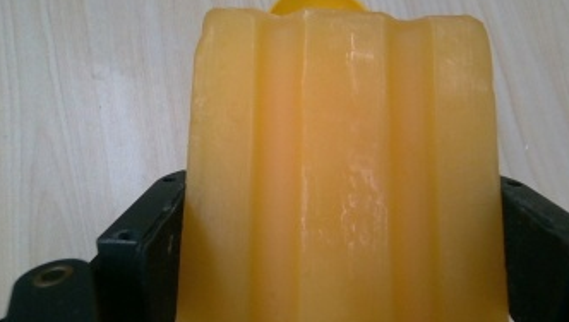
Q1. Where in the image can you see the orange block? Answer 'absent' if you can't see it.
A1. <341, 182>

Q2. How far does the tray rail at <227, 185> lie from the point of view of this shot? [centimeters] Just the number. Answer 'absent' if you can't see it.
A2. absent

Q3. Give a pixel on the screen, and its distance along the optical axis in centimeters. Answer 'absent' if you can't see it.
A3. absent

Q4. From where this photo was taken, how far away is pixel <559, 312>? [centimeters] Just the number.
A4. 6.4

